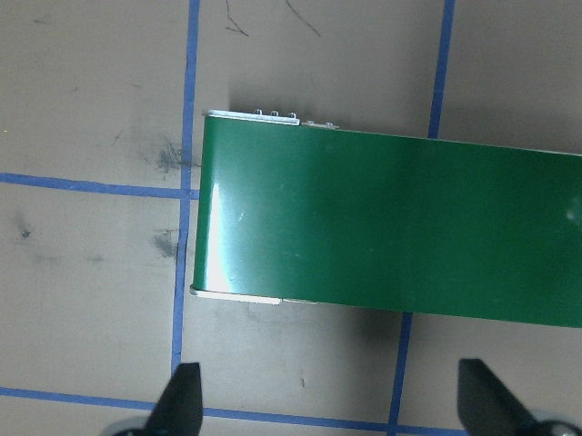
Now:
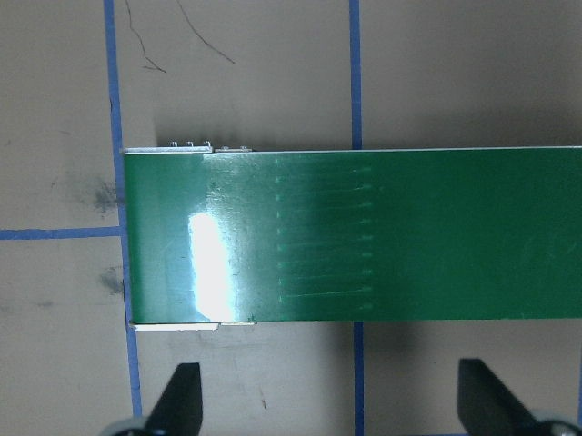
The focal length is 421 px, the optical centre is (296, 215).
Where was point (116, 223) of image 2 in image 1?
[177, 186]
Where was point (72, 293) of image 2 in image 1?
[123, 251]
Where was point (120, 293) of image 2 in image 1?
[173, 257]
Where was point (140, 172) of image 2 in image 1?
[223, 136]
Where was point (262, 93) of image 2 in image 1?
[344, 70]
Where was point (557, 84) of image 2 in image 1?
out of view
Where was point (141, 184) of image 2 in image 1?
[220, 150]
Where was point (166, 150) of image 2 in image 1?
[253, 117]
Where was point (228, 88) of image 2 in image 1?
[310, 61]
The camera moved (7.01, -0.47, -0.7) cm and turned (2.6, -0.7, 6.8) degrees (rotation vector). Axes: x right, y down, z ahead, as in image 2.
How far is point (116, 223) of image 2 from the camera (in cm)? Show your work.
Same point in image 1: (177, 186)
Lens distortion: small
With the camera's turn undone = (177, 186) rotated by (-2.6, 0.7, -6.8) degrees = (181, 219)
Shift in x = 181 - 116 = 65 px
Pixels from centre = 181 - 296 = -115 px
Depth = (focal length * move right - pixels from centre * move ahead) / shift = (421 * 7.01 - (-115) * (-0.7)) / 65 = (2951.21 - 80.5) / 65 = 2870.71 / 65 = 44.2 cm
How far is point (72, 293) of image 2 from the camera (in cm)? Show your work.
Same point in image 1: (123, 251)
Lens distortion: small
With the camera's turn undone = (123, 251) rotated by (-2.6, 0.7, -6.8) degrees = (135, 290)
Shift in x = 135 - 72 = 63 px
Pixels from centre = 135 - 296 = -161 px
Depth = (focal length * move right - pixels from centre * move ahead) / shift = (421 * 7.01 - (-161) * (-0.7)) / 63 = (2951.21 - 112.7) / 63 = 2838.51 / 63 = 45.1 cm
